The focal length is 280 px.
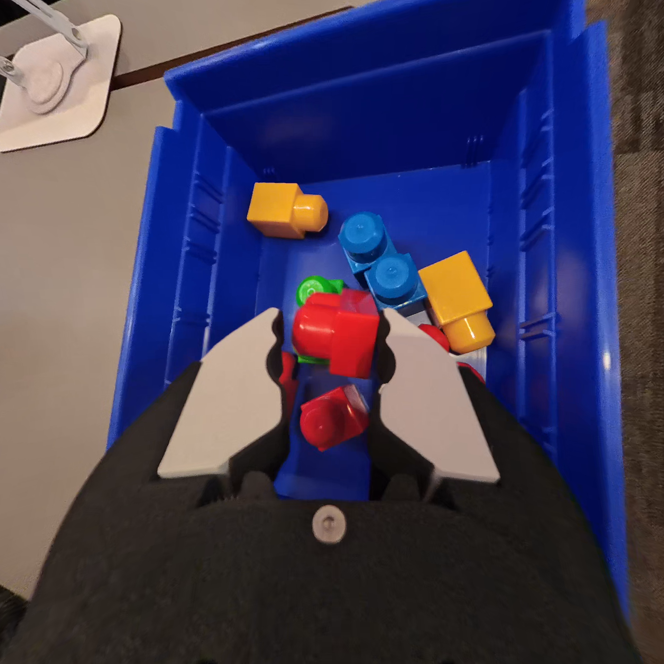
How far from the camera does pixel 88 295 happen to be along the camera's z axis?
31.4 cm

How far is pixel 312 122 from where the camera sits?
0.187m

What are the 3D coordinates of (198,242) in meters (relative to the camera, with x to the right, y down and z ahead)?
(-0.091, -0.061, 0.191)

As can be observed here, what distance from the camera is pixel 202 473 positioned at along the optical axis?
0.199 feet

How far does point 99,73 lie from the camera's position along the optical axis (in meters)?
0.351

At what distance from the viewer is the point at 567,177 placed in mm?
112

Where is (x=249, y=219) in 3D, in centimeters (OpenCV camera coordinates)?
(-6.5, -8.9, 22.1)

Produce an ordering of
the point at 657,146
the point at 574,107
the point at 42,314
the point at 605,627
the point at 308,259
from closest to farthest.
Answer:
the point at 605,627, the point at 574,107, the point at 308,259, the point at 42,314, the point at 657,146

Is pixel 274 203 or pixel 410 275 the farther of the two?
pixel 274 203

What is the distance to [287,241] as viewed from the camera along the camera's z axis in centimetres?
24.5

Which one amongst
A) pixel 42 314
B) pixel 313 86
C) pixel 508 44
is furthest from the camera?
pixel 42 314

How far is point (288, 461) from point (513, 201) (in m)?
0.234

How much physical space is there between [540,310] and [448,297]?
5.1 cm

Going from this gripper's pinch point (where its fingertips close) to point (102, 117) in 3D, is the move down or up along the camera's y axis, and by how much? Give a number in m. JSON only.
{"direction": "up", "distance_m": 0.253}

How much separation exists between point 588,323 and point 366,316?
7.8cm

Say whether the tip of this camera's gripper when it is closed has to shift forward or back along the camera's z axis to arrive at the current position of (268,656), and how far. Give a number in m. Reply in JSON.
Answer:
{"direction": "back", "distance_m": 0.107}

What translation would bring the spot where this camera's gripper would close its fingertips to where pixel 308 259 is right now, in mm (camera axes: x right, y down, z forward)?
(-20, -53, 94)

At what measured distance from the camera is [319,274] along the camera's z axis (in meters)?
0.233

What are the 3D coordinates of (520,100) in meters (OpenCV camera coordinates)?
(0.104, -0.128, 0.154)

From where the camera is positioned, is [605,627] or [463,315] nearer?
[605,627]

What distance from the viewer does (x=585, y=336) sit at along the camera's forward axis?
98 millimetres

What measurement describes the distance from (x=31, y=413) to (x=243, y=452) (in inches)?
16.35

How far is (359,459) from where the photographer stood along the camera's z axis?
206 millimetres

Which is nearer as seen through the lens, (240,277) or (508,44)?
(508,44)

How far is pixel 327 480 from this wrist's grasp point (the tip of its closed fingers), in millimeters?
140

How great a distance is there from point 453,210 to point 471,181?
0.080 feet

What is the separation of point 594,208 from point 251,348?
129mm
